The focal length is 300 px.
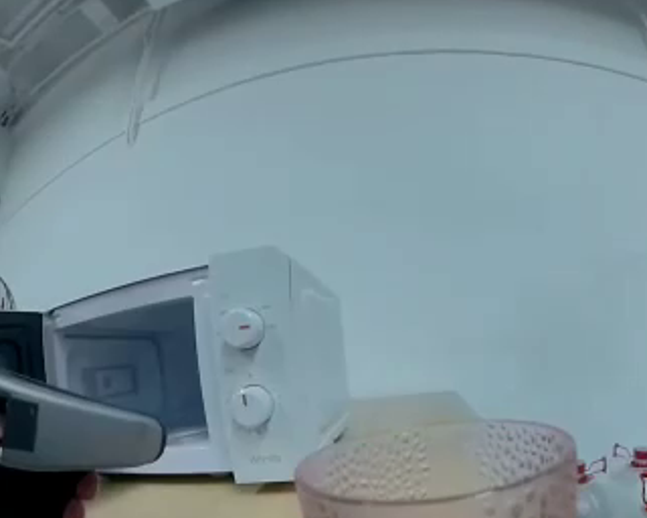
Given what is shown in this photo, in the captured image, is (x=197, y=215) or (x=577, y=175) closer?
(x=577, y=175)

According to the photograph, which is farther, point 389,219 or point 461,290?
point 389,219

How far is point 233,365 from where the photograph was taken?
1.013 feet

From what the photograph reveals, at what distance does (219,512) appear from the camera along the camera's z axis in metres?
0.240

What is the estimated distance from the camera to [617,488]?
0.358 meters

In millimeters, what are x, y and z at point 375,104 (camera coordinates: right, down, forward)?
(158, -591, 1201)

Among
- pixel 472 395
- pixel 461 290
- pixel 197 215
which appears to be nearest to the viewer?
pixel 472 395

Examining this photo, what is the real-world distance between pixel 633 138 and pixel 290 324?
148.5 cm

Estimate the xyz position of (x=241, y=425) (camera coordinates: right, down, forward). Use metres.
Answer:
(-0.090, 0.153, 0.285)

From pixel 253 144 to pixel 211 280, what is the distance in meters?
1.075

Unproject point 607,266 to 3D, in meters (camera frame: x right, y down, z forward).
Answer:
(0.934, -0.055, 0.770)

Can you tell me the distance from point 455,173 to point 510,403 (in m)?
0.806

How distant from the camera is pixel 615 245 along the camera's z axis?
0.781m

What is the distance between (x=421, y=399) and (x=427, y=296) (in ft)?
1.101

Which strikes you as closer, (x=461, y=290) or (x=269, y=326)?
(x=269, y=326)

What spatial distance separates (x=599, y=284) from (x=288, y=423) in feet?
3.487

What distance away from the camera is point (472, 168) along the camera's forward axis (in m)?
1.013

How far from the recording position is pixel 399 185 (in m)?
1.068

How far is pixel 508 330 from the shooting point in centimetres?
81.5

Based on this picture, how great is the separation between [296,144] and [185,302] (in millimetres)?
973

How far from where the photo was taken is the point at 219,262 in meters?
0.343

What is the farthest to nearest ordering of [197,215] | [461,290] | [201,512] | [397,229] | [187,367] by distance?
[197,215] > [397,229] > [461,290] > [187,367] > [201,512]

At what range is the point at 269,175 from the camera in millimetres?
1231
